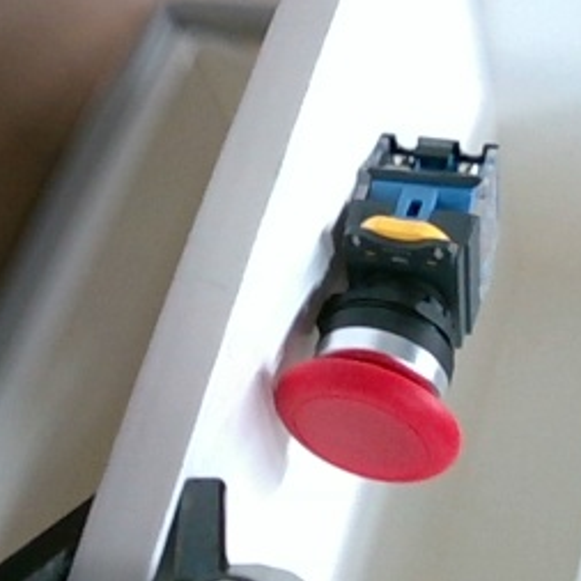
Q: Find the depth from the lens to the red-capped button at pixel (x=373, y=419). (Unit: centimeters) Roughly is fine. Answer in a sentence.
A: From the lens, the red-capped button at pixel (x=373, y=419) is about 18 centimeters away.
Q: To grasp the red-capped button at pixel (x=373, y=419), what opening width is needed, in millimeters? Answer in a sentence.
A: The red-capped button at pixel (x=373, y=419) is approximately 38 millimeters in width.
